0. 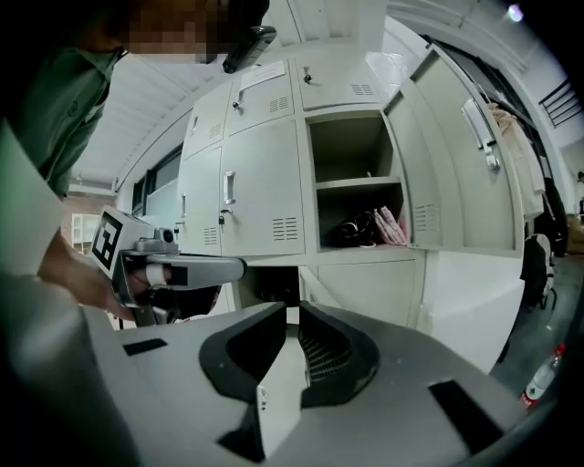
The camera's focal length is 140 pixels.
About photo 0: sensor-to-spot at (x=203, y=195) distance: 46.1 centimetres
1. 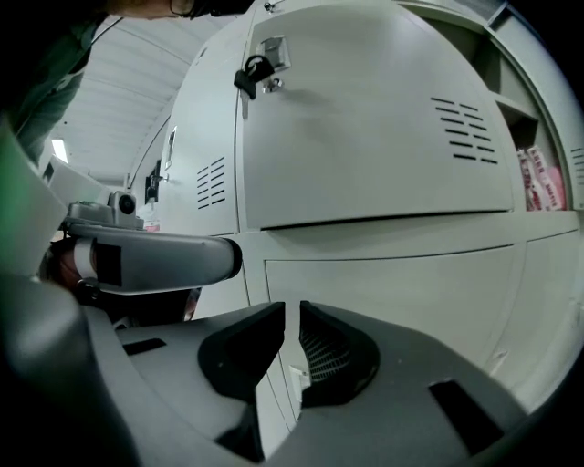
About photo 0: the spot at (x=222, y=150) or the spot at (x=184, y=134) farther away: The spot at (x=184, y=134)
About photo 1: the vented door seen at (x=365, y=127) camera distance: 7.8 centimetres
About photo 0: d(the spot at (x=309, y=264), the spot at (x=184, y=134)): 245.9 centimetres
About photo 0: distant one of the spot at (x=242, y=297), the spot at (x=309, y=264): The spot at (x=242, y=297)
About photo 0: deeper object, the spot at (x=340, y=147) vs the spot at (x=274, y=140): The spot at (x=340, y=147)
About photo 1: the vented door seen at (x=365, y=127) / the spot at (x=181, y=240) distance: 13.5 centimetres
